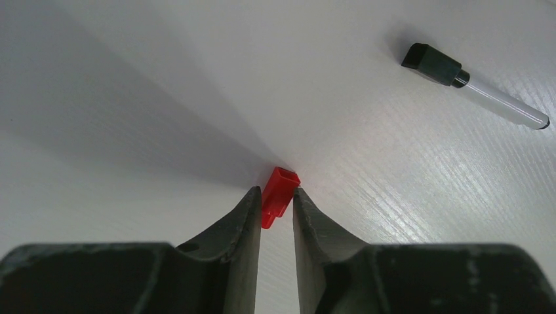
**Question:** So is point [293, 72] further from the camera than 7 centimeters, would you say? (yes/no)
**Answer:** Yes.

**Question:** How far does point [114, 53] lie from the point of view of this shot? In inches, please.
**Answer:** 4.5 inches.

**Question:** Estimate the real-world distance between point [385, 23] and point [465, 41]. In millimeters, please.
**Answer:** 45 millimeters.

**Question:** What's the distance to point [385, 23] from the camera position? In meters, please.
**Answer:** 0.128 meters.

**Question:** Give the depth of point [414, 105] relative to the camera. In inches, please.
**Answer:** 5.9 inches.

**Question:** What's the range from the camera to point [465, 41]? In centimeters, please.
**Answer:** 13.9 centimeters.

